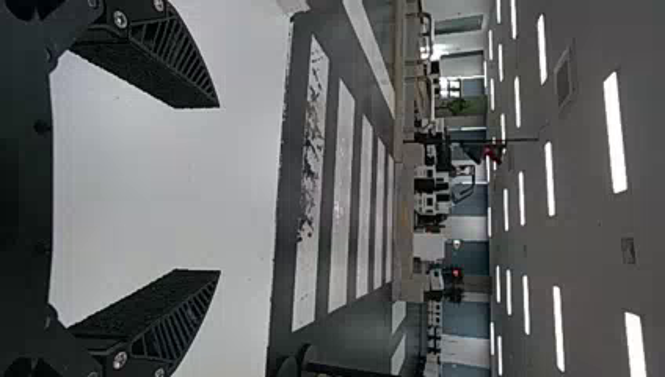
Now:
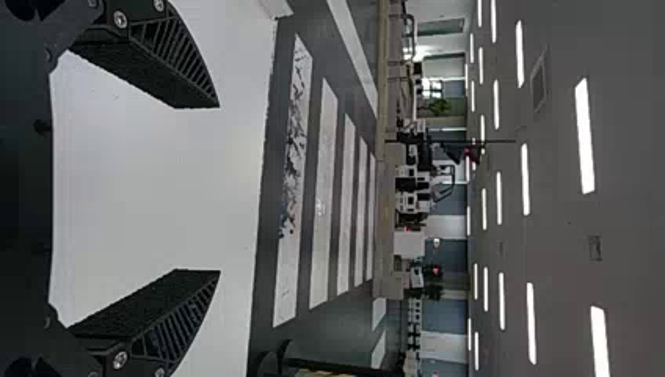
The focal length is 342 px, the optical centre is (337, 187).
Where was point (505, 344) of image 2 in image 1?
[531, 350]
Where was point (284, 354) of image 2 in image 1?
[303, 359]
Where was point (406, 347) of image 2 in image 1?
[427, 351]
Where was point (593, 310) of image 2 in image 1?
[628, 316]
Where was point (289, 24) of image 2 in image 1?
[305, 25]
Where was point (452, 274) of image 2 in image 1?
[473, 276]
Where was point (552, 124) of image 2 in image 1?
[579, 121]
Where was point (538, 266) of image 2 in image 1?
[565, 268]
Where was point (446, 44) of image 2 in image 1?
[463, 42]
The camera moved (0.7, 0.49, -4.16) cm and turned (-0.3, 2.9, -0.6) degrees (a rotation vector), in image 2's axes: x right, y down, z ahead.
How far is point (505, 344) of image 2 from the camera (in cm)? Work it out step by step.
Same point in image 1: (531, 350)
Lens distortion: small
Corrected for the turn = (531, 350) rotated by (0.3, -2.9, 0.6) degrees = (507, 345)
Disparity in x = 507 − 505 = 2 px, too small to triangulate
Depth by eye ≈ 734.7 cm
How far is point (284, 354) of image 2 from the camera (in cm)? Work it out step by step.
Same point in image 1: (303, 359)
Lens distortion: small
Corrected for the turn = (303, 359) rotated by (0.3, -2.9, 0.6) degrees = (284, 357)
Disparity in y = 357 − 354 = 3 px, too small to triangulate
Depth by eye ≈ 250.8 cm
